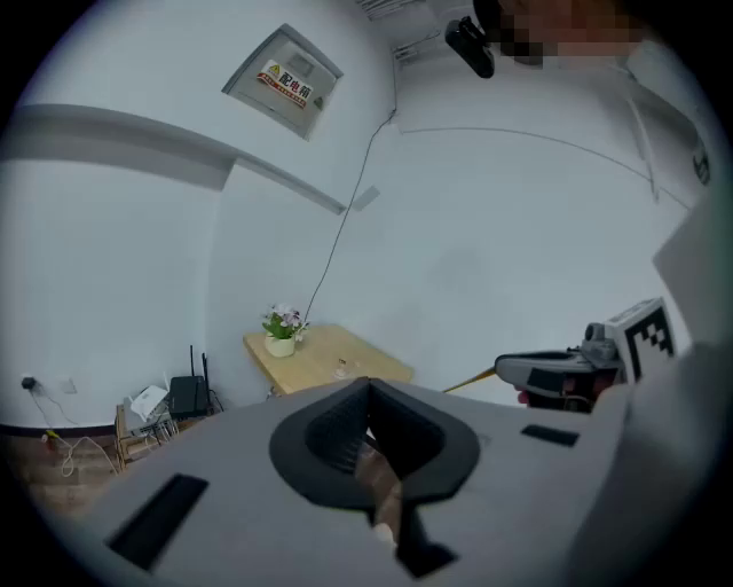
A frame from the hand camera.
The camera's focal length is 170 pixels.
<question>From the camera's point of view, how much farther is point 384,167 than point 263,291? Answer in cm.</question>
<answer>17.6</answer>
<question>what is distance between the table located at 333,347 and point 263,291
Answer in cm.</question>
<answer>45.6</answer>
<question>Work out how far point 444,203 is from the camera's viewpoint. Answer in cm.</question>
<answer>81.2</answer>
<question>What's the distance to point 247,212 from the camera position? Answer in cm.</question>
<answer>61.5</answer>
<question>For this image, determine the depth of the table located at 333,347. Answer in cm.</question>
<answer>83.2</answer>
